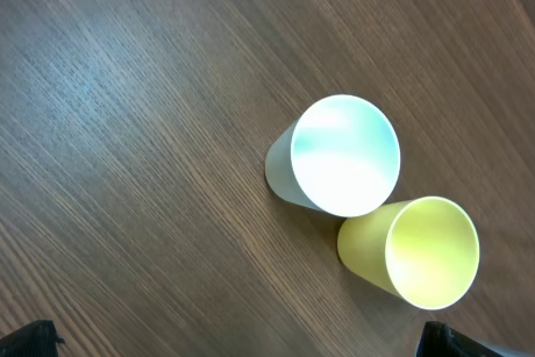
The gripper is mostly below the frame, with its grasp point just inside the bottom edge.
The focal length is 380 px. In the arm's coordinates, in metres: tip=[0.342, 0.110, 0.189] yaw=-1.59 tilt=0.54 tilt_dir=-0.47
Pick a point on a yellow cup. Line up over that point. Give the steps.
Yellow cup: at (408, 245)
Going straight down, the gripper lands at: (172, 256)
Gap right in the picture ≈ 0.189 m
Gap up in the picture ≈ 0.009 m
Picture right, in the arm's axes = (cos(yaw), sin(yaw)) = (cos(-1.59), sin(-1.59)) = (-0.019, -1.000)
Picture up, in the arm's axes = (-sin(yaw), cos(yaw)) = (1.000, -0.019)
Move = gap right · picture right + gap up · picture up = 0.189 · (-0.019, -1.000) + 0.009 · (1.000, -0.019) = (0.005, -0.189) m
Target = tip + move = (0.342, 0.110) + (0.005, -0.189) = (0.347, -0.079) m
Distance to move = √(0.005² + (-0.189)²) = 0.189 m
Already lined up (within 0.02 m)? 0.189 ≥ 0.02, so no
